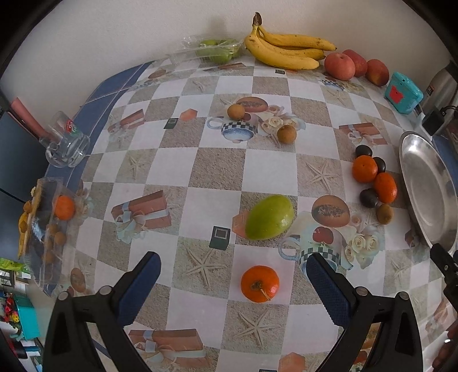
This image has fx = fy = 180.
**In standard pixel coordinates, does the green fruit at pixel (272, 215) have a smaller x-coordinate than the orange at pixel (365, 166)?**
Yes.

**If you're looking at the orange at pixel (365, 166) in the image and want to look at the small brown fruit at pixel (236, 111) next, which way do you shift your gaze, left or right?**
Left.

